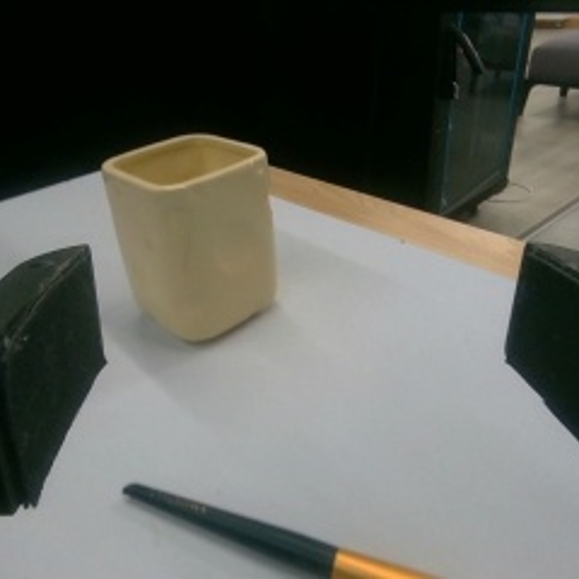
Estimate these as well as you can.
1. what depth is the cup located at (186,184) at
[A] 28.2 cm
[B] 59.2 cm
[A]
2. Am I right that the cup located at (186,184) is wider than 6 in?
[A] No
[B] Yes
[A]
